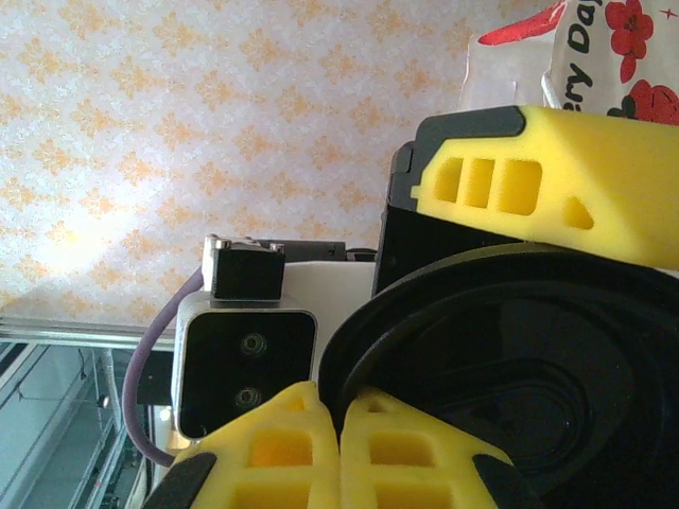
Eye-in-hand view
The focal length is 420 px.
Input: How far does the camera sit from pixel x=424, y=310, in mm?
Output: Around 75mm
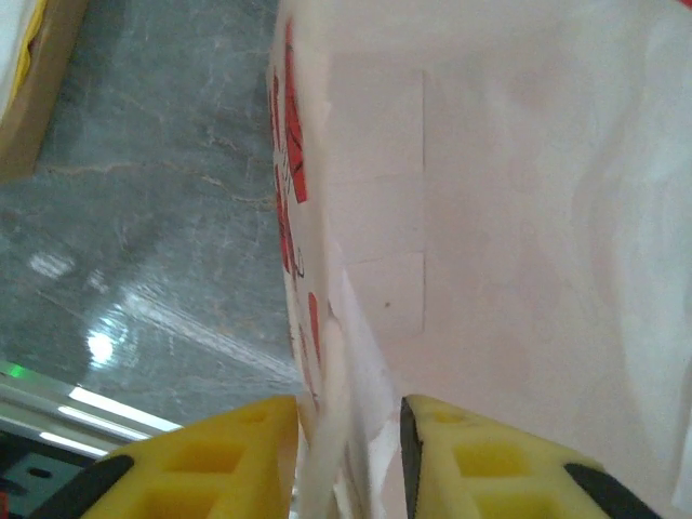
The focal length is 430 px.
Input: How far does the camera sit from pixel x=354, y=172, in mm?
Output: Around 309mm
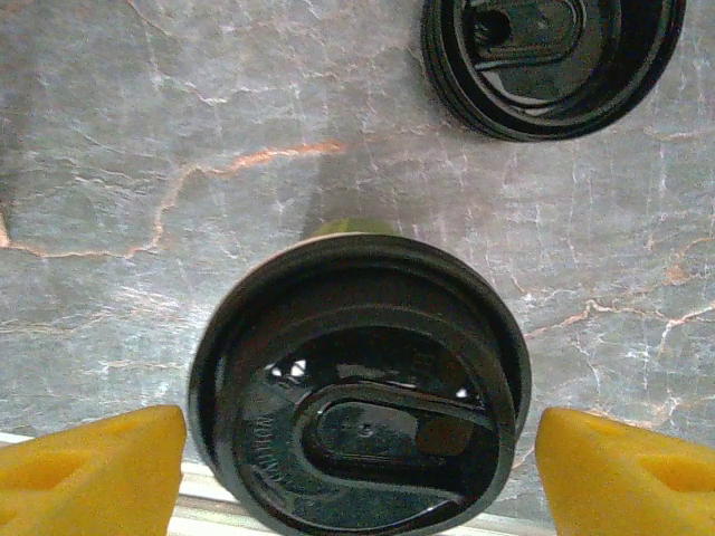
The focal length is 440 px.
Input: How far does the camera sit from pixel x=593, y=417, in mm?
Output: Around 84mm
